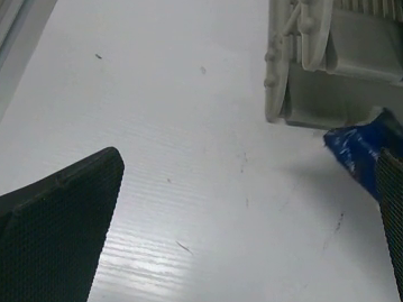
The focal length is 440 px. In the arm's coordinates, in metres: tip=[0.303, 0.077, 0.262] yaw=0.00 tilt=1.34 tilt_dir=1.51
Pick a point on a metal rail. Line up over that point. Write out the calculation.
Metal rail: at (28, 25)
Where the gripper would land: (176, 254)
Gap right in the image: about -0.164 m
Gap up in the image: about 0.208 m
Image right, in the arm's axes = (cos(yaw), sin(yaw)) = (cos(0.00), sin(0.00)) = (1.000, 0.000)
Image up, in the arm's axes = (-sin(yaw), cos(yaw)) = (0.000, 1.000)
Move = gap right * image right + gap up * image up = -0.164 * (1.000, 0.000) + 0.208 * (0.000, 1.000) = (-0.164, 0.208) m
Goal = tip + move = (0.303, 0.077) + (-0.164, 0.208) = (0.139, 0.285) m
Distance to move = sqrt((-0.164)^2 + 0.208^2) = 0.265 m
Lined up before moving (within 0.02 m)? 0.265 >= 0.02, so no
